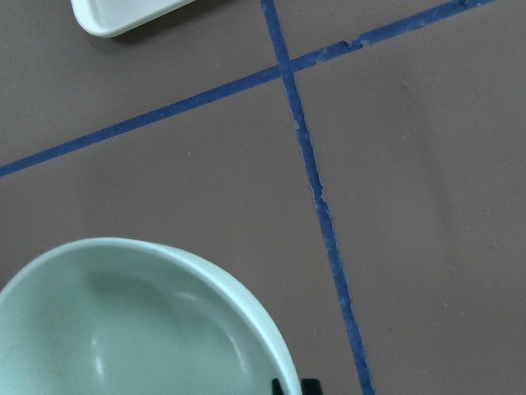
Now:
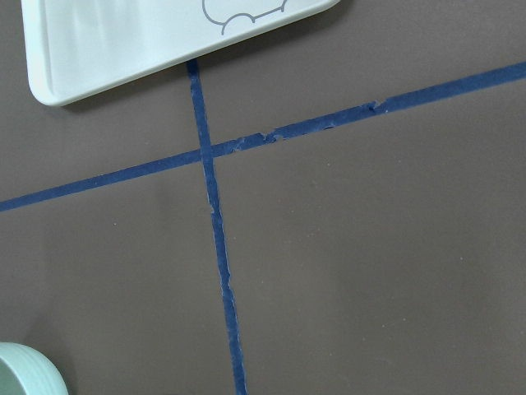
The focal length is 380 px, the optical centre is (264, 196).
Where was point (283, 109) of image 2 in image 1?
[367, 14]
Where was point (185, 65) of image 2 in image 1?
out of view
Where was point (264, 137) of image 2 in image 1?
[348, 44]
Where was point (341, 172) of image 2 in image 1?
[434, 70]
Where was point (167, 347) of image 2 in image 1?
[260, 267]
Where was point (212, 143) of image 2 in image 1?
[291, 57]
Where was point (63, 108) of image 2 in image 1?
[114, 40]
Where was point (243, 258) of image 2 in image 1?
[336, 169]
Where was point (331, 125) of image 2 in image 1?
[421, 24]
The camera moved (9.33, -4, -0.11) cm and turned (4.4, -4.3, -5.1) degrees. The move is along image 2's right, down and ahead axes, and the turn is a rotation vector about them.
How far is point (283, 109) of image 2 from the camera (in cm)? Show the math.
Match in image 1: (367, 14)
Lens distortion: small
Without the rotation = (367, 14) rotated by (-4.4, 4.3, 5.1) degrees = (409, 56)
Shift in x = 409 − 283 = 126 px
Pixels from centre = 409 − 264 = 145 px
Depth = (focal length × move right − pixels from centre × move ahead) / shift = (380 × 9.33 − 145 × (-0.11)) / 126 = (3545.4 − (-15.95)) / 126 = 3561.35 / 126 = 28.3 cm
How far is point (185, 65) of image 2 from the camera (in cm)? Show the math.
Match in image 1: out of view, so can't triangulate
Estimated depth ≈ 31.3 cm
